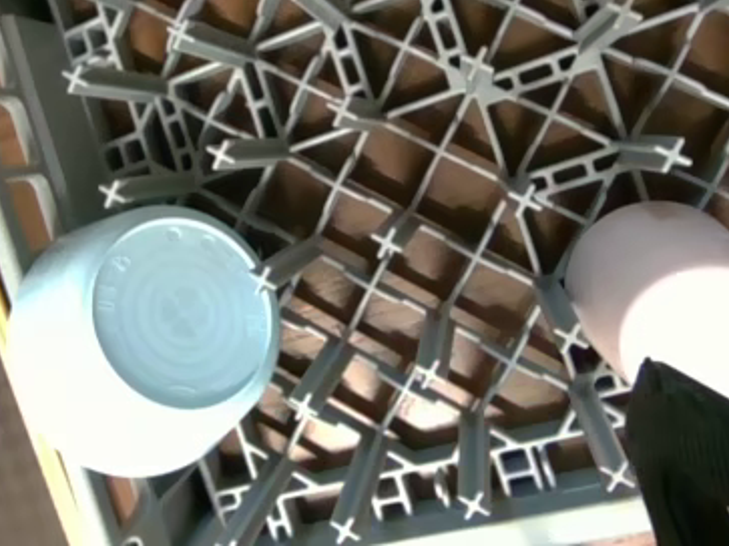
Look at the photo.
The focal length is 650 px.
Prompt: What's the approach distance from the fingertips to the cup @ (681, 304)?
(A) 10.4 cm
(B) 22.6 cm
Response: A

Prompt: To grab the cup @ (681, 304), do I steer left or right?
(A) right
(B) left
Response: A

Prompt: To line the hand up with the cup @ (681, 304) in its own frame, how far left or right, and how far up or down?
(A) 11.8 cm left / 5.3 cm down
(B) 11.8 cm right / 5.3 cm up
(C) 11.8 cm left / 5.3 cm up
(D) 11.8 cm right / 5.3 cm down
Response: D

